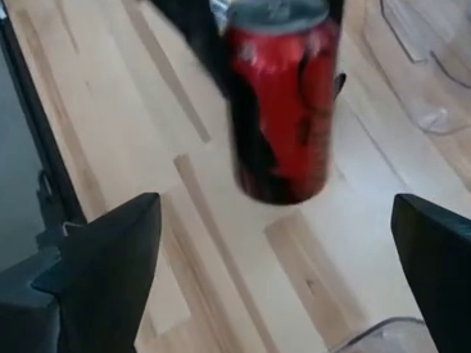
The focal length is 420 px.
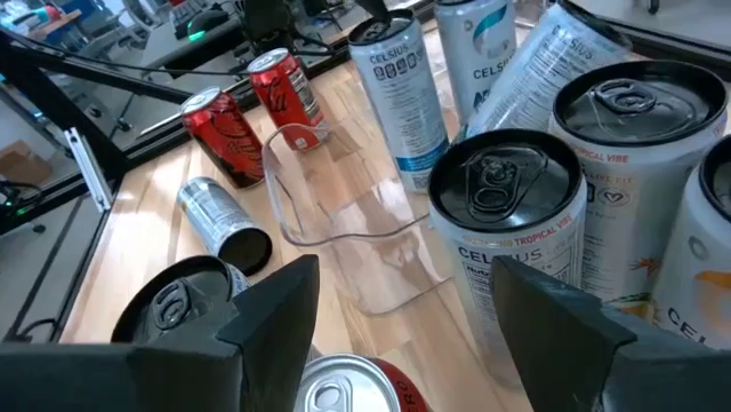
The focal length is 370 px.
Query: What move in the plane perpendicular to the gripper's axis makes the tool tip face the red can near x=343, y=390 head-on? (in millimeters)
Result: Move 21 millimetres left and 54 millimetres down.
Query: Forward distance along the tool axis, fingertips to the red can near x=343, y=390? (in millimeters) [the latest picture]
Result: 8 millimetres ahead.
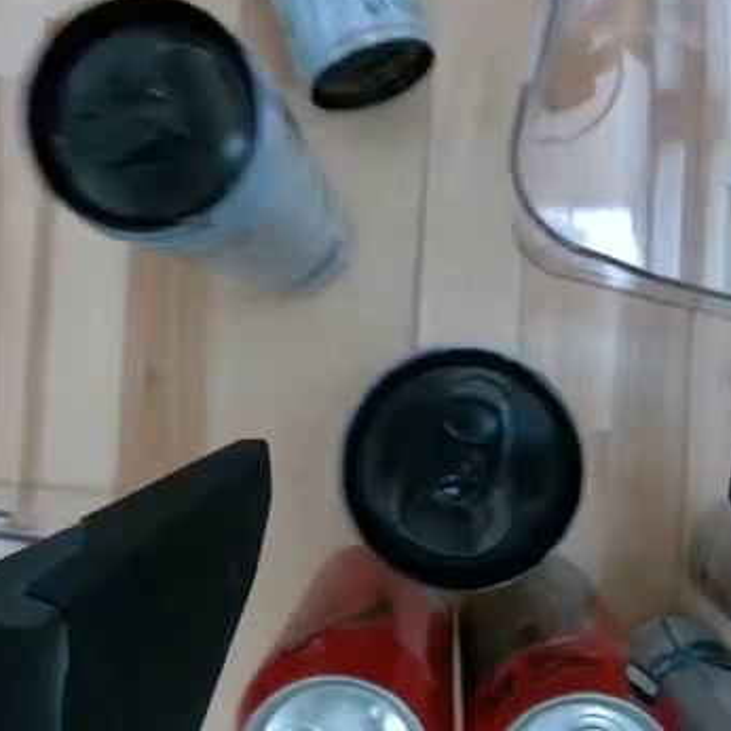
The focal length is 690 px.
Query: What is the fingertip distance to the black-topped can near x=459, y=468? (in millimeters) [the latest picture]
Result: About 45 millimetres from the black-topped can near x=459, y=468.
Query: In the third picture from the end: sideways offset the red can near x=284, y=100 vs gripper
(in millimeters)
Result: 14 millimetres right or so.
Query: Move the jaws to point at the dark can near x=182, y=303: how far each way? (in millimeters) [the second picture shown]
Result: Slide 88 millimetres left and 33 millimetres down.
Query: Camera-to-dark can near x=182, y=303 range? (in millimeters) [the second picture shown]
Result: The depth is 150 millimetres.
